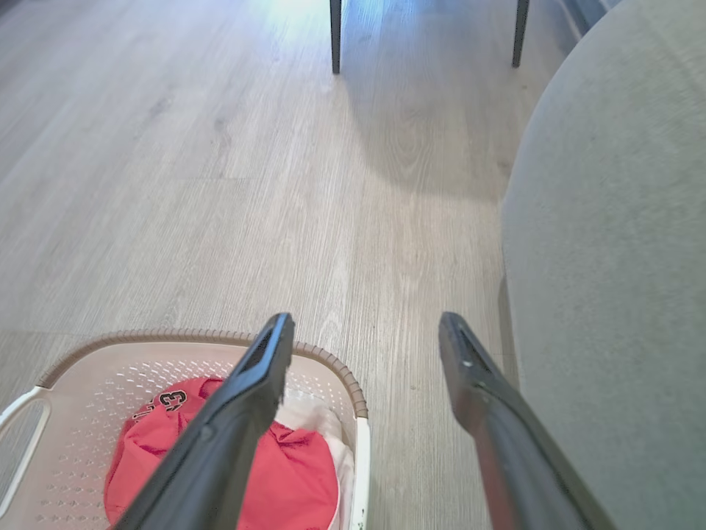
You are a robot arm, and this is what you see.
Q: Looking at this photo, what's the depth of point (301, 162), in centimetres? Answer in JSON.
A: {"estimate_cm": 67}
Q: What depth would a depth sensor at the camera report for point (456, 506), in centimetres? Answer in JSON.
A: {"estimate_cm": 36}
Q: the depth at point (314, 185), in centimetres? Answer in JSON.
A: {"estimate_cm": 63}
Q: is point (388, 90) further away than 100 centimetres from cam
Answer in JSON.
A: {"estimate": false}
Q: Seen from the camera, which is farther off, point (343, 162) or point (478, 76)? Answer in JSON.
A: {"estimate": "point (478, 76)"}
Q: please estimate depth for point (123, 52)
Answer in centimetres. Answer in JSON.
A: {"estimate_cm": 99}
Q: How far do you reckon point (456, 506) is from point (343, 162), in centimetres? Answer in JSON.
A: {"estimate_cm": 53}
